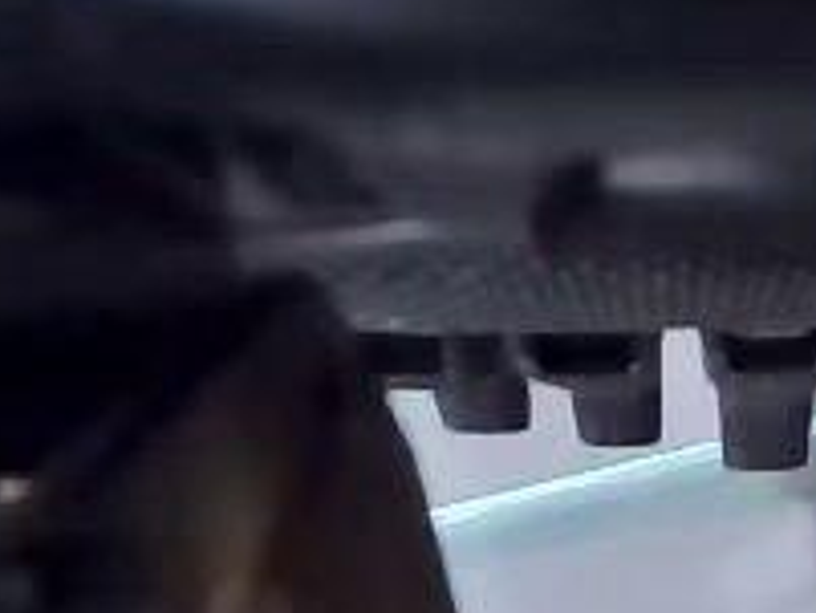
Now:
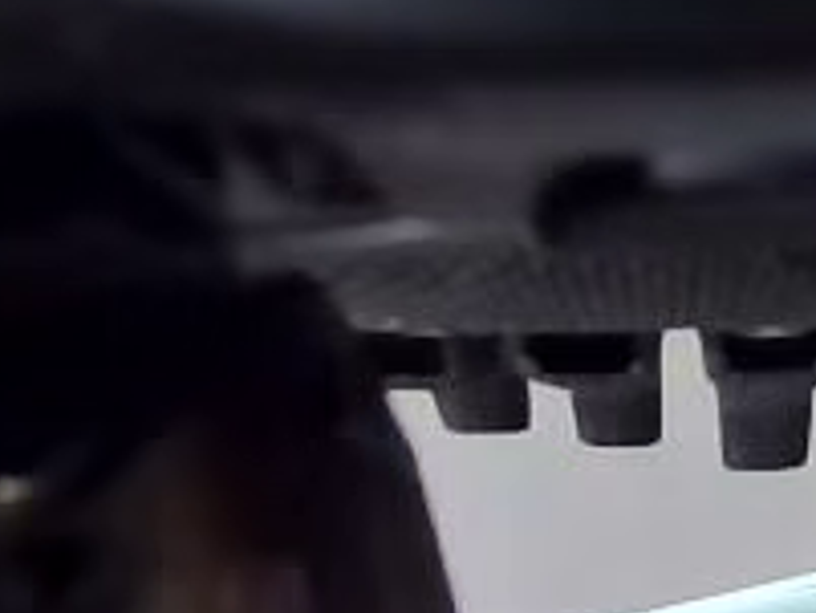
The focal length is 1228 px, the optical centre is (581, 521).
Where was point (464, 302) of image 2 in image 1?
on the gripper
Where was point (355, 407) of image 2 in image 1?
on the gripper
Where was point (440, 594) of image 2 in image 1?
on the gripper
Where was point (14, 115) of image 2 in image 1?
on the gripper
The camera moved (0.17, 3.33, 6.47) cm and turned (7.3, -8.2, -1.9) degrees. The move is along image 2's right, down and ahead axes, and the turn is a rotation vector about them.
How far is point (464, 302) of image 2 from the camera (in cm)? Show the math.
In image 1: it moves with the camera, so can't triangulate
Estimated depth ≈ 8.2 cm
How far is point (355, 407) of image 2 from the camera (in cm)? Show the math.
In image 1: it moves with the camera, so can't triangulate
Estimated depth ≈ 7.1 cm
